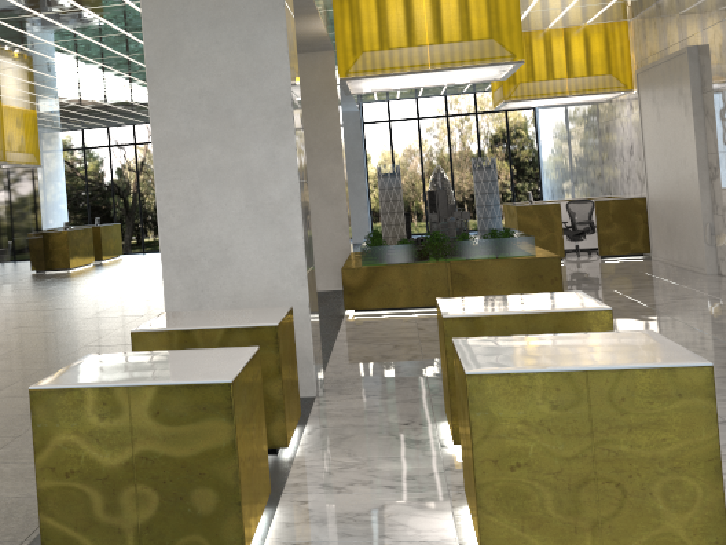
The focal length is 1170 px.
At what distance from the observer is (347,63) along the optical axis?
20.8m

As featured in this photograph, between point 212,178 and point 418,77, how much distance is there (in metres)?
9.52

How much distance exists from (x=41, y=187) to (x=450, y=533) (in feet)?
142

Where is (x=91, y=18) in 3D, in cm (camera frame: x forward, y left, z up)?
(2184, 511, 486)

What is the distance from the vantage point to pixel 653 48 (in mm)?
29207

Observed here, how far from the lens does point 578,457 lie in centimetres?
710

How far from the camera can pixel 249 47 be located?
13.0 meters

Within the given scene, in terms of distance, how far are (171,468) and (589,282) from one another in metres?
19.0

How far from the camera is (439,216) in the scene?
2481 cm

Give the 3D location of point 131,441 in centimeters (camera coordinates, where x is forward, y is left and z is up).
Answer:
(716, 141, -104)

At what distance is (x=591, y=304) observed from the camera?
10306mm

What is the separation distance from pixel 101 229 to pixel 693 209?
2668 centimetres

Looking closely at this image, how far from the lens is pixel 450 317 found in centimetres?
1007

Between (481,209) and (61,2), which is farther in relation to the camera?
(481,209)

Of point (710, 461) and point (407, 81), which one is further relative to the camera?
point (407, 81)

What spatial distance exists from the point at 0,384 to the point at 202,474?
8.70 metres

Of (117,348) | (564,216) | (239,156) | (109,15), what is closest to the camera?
(239,156)

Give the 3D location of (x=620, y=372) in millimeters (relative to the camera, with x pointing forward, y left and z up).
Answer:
(7065, -1360, -535)

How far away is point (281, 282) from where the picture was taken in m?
13.2

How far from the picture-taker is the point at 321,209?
88.1 feet

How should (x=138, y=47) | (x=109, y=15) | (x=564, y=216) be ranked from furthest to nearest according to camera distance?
(x=564, y=216) → (x=138, y=47) → (x=109, y=15)

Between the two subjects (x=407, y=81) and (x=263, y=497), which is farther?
(x=407, y=81)

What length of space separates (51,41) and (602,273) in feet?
42.6
